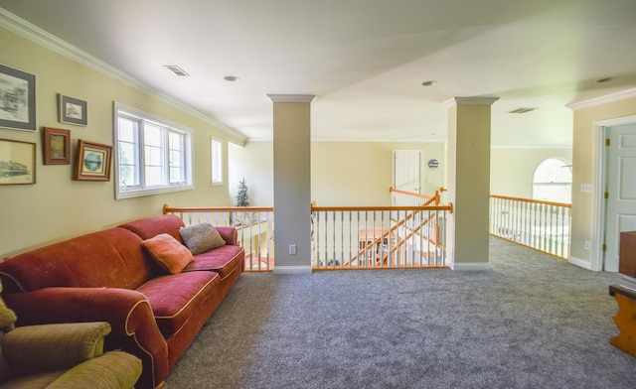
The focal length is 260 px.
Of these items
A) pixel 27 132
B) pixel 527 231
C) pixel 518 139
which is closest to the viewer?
pixel 27 132

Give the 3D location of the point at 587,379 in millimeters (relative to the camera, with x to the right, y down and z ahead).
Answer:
(1791, 1231, 1736)

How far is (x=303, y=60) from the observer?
2.45 meters

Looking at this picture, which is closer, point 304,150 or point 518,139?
point 304,150

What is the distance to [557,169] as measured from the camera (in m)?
8.78

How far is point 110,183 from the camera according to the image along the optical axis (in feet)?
8.93

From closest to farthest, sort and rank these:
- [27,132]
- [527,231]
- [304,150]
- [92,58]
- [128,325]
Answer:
[128,325] → [27,132] → [92,58] → [304,150] → [527,231]

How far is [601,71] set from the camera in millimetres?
2715

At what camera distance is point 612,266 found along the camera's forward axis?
368 cm

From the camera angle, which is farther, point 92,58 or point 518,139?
point 518,139

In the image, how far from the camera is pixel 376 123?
5430 mm

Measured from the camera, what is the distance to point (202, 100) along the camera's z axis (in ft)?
12.4

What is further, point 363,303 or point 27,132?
point 363,303

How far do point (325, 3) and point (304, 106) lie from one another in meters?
1.90

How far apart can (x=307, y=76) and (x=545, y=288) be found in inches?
148

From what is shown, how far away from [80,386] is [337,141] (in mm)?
6987

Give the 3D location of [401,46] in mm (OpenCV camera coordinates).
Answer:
(700, -1238, 2180)

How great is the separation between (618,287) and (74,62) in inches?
194

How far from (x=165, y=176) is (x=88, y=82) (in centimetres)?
155

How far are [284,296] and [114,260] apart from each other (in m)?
1.65

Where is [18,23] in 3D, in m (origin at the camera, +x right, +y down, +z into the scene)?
(-2.10, -1.20, 1.83)

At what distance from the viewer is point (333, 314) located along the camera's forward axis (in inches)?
101

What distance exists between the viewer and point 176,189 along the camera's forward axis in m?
3.95
